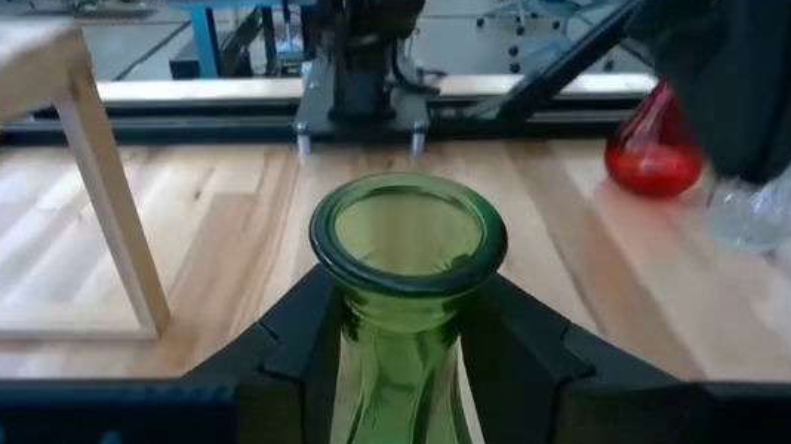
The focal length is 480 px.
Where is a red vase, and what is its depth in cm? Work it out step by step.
Pixel: (652, 154)
Edges: (627, 120), (697, 181)
Size in the image = sqrt((697 - 627)^2 + (181 - 120)^2) = 93 px
True size ≈ 6.9 cm
Depth = focal length * true size / size in the image = 480 * 6.9 / 93 = 35.6 cm
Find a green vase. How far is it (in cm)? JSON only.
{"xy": [406, 230], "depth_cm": 10.8}
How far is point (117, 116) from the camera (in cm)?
51.3
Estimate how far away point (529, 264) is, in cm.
31.5
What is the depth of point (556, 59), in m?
0.436
